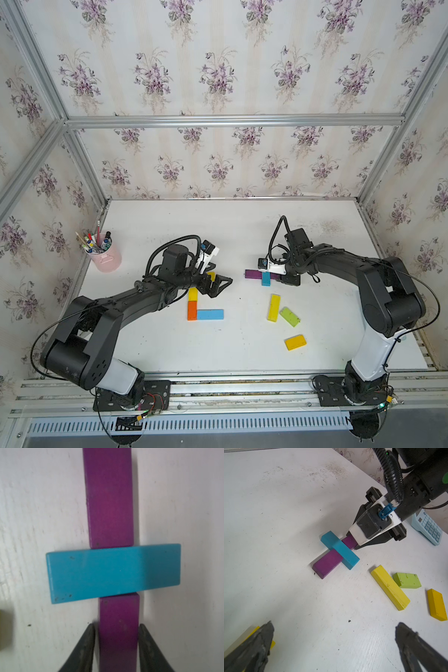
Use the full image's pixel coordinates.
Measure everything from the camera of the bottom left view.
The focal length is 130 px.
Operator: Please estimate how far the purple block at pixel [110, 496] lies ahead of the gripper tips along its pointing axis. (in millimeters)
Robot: 22 millimeters forward.
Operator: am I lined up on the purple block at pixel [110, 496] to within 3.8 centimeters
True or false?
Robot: False
